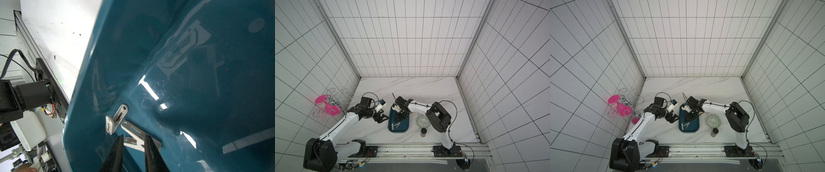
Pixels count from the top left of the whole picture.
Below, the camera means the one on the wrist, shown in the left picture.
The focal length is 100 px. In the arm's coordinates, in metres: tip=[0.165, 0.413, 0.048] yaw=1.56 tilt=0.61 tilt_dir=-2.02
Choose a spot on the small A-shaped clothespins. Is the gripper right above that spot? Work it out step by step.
Small A-shaped clothespins: at (116, 118)
Where the gripper would land: (148, 125)
Gap right in the picture ≈ -0.043 m
Gap up in the picture ≈ 0.001 m
Picture right, in the arm's axes = (cos(yaw), sin(yaw)) = (cos(1.56), sin(1.56)) = (0.011, 1.000)
Picture up, in the arm's axes = (-sin(yaw), cos(yaw)) = (-1.000, 0.011)
Move = gap right * picture right + gap up * picture up = -0.043 * (0.011, 1.000) + 0.001 * (-1.000, 0.011) = (-0.001, -0.043) m
Goal = tip + move = (0.165, 0.413) + (-0.001, -0.043) = (0.164, 0.370) m
Length of the move = sqrt((-0.001)^2 + (-0.043)^2) = 0.043 m
Lined up (within 0.02 m)? 0.043 >= 0.02, so no
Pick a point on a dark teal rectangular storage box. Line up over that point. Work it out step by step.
Dark teal rectangular storage box: at (208, 104)
Where the gripper would land: (148, 125)
Gap right in the picture ≈ 0.054 m
Gap up in the picture ≈ 0.040 m
Picture right, in the arm's axes = (cos(yaw), sin(yaw)) = (cos(1.56), sin(1.56)) = (0.011, 1.000)
Picture up, in the arm's axes = (-sin(yaw), cos(yaw)) = (-1.000, 0.011)
Move = gap right * picture right + gap up * picture up = 0.054 * (0.011, 1.000) + 0.040 * (-1.000, 0.011) = (-0.039, 0.054) m
Goal = tip + move = (0.165, 0.413) + (-0.039, 0.054) = (0.126, 0.467) m
Length of the move = sqrt((-0.039)^2 + 0.054^2) = 0.067 m
Lined up before moving (within 0.02 m)? 0.067 >= 0.02, so no
